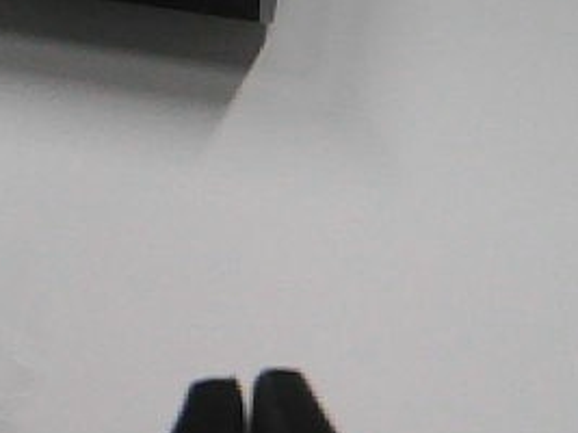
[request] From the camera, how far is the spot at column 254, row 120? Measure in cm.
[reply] 56.2 centimetres.
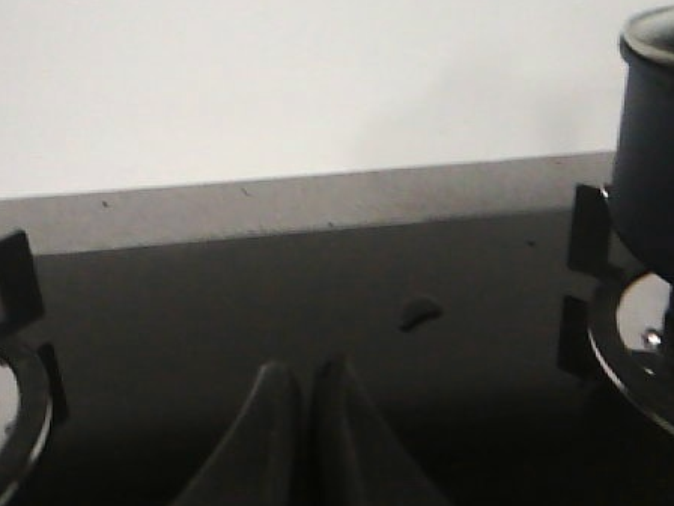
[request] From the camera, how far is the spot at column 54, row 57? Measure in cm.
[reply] 49.0 centimetres.
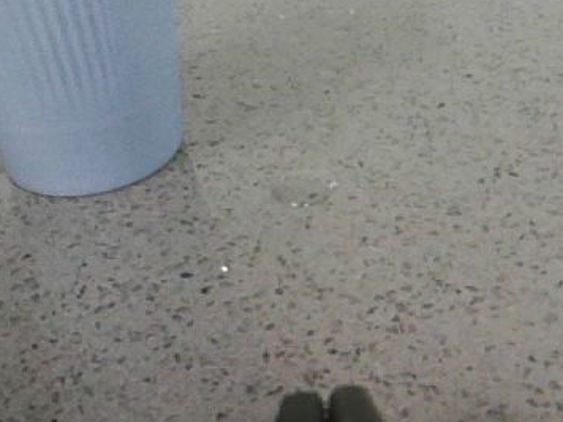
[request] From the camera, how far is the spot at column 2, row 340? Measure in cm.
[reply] 18.9 centimetres.
